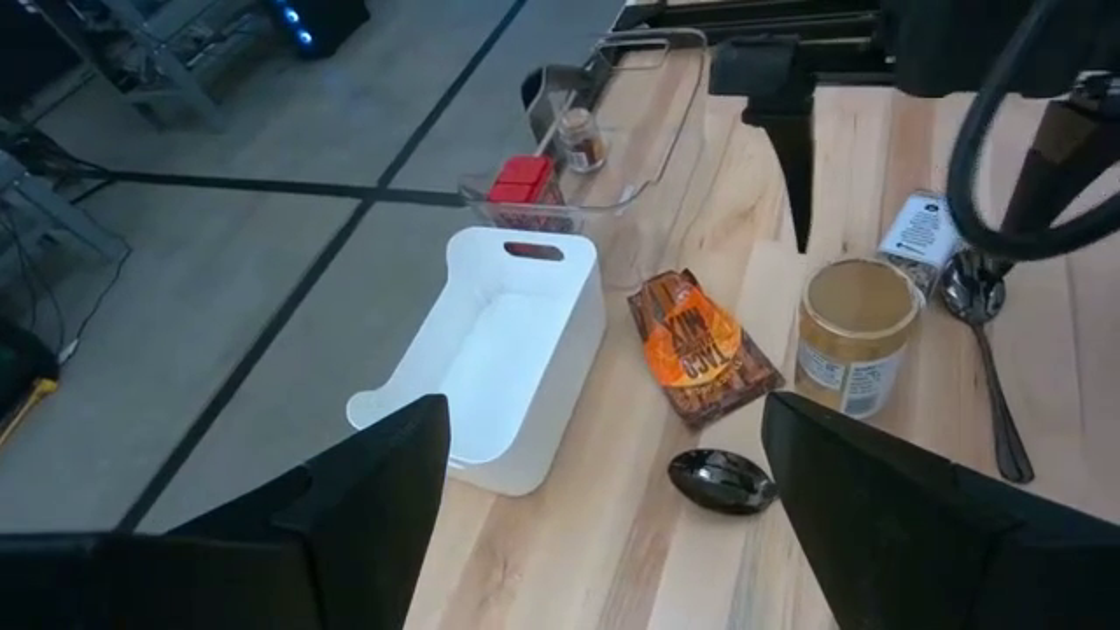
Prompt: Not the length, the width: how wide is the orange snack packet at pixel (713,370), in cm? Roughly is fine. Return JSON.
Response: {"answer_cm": 8}

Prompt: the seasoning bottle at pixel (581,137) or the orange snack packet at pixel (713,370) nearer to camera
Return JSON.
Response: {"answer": "orange snack packet"}

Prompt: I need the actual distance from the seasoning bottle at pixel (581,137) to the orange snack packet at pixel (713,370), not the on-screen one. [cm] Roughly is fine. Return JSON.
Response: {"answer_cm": 30}

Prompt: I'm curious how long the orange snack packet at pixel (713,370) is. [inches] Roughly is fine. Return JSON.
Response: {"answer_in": 5}

